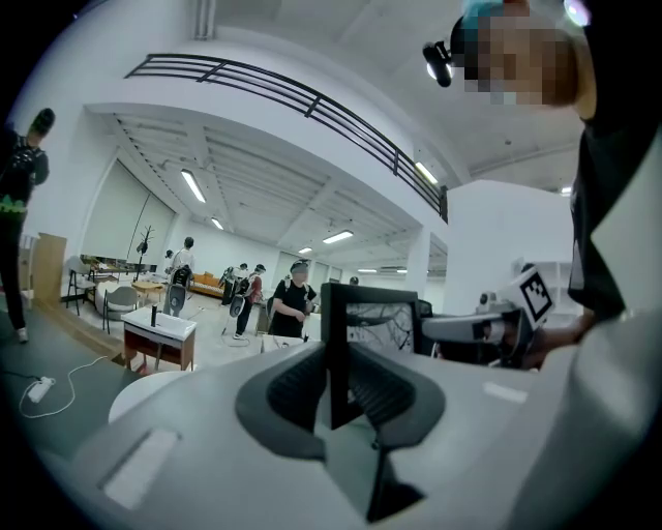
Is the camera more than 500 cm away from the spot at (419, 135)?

Nope.

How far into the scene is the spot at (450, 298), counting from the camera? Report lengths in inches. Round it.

97 in.

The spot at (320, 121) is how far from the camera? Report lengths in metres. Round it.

1.62 m.

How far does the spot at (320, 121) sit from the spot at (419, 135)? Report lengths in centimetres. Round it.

294 cm.

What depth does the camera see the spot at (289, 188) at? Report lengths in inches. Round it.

100 in.

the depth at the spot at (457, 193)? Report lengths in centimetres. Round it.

272 cm.

